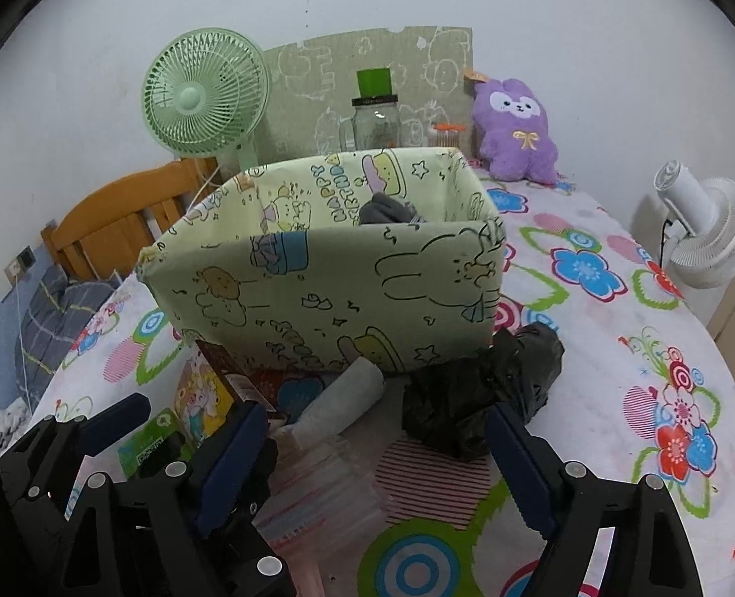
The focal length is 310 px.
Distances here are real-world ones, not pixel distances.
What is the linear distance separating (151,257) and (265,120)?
1.793 ft

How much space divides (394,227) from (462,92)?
544mm

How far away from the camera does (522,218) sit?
0.329 metres

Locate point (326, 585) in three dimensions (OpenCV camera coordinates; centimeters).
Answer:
(-2.0, 12.7, 9.3)

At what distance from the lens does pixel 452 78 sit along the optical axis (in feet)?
1.521

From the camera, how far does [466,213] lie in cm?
16.1

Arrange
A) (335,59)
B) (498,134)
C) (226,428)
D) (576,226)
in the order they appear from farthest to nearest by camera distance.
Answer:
(335,59) → (498,134) → (576,226) → (226,428)

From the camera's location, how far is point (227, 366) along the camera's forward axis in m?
0.154

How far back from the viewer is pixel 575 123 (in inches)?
18.19

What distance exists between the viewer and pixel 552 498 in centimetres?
5.6

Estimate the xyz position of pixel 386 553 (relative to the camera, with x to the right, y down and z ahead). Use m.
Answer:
(0.008, 0.114, 0.104)

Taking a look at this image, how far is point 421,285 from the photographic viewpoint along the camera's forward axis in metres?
0.133

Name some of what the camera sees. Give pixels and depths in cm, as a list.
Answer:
- purple plush (519,127): 39.9 cm
- grey cloth (386,210): 23.2 cm
- pale green cartoon-print fabric box (327,299): 14.5 cm
- rolled white cloth (339,402): 14.8 cm
- crumpled black bag (478,394): 12.7 cm
- green lid (375,83): 38.7 cm

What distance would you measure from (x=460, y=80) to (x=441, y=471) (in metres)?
0.619

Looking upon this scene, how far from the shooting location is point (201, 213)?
0.661 ft

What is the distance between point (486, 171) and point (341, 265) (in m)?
0.456

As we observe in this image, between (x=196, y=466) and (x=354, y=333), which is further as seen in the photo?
(x=354, y=333)

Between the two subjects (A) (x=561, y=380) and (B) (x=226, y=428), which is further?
(A) (x=561, y=380)
